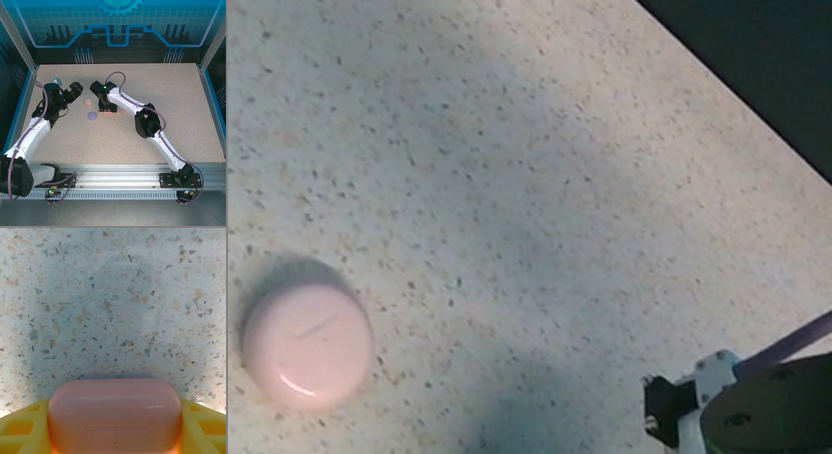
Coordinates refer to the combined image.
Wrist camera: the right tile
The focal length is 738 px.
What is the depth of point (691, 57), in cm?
56.3
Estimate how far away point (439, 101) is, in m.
0.38
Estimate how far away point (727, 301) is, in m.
0.51
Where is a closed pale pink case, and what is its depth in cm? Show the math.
Position in the image: (308, 345)
Opposite edges: (241, 346), (372, 346)
Span in pixels = 372 − 241 = 131 px
Physical span ≈ 4.8 cm
Distance = focal length × physical span ÷ span in pixels = 738 × 4.8 ÷ 131 = 27.0 cm
